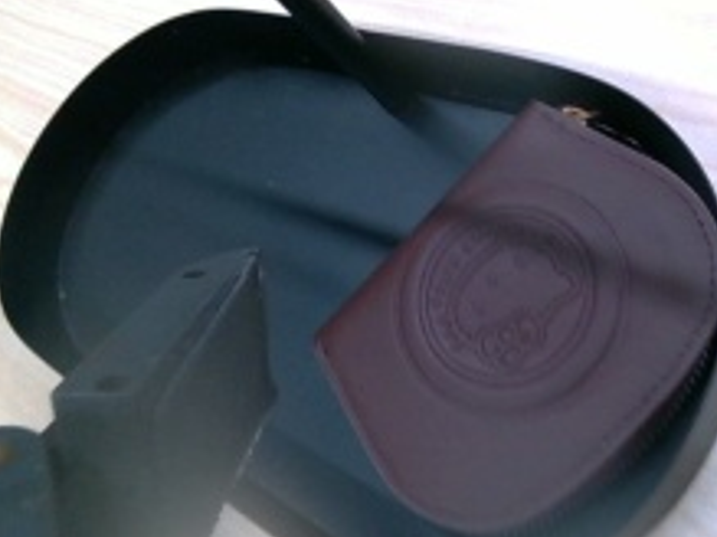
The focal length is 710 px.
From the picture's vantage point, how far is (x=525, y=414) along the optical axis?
0.17 meters

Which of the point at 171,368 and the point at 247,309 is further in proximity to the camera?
the point at 247,309

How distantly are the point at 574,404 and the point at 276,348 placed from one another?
0.388 ft

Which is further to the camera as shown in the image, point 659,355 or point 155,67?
point 155,67

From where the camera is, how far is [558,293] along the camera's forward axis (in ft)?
0.57

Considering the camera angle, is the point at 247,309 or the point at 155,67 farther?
the point at 155,67

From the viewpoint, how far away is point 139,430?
70 millimetres

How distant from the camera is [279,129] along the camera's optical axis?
0.29 metres

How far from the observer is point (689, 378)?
155 millimetres

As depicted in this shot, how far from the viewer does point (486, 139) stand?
0.24 meters

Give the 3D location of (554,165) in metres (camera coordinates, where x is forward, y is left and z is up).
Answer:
(0.186, -0.053, 0.028)

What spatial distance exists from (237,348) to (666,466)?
0.359ft

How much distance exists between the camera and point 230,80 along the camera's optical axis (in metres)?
0.33

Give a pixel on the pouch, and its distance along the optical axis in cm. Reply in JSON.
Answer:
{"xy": [584, 348], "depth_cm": 16.7}

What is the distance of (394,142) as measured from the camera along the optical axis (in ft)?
0.85

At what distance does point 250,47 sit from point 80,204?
0.11 m

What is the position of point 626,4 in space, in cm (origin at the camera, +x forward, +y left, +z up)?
(23.3, -9.3, 9.1)
